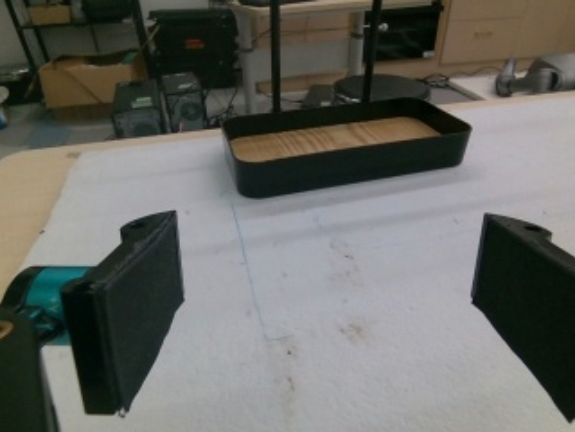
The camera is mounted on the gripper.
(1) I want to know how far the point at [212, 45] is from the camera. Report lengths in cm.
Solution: 257.0
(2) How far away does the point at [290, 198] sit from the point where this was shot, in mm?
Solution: 296
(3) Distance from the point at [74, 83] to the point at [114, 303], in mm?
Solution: 2532
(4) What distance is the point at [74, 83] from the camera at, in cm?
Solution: 218.6
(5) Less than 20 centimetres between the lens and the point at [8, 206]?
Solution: No
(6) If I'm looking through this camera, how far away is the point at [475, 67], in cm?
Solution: 267.0
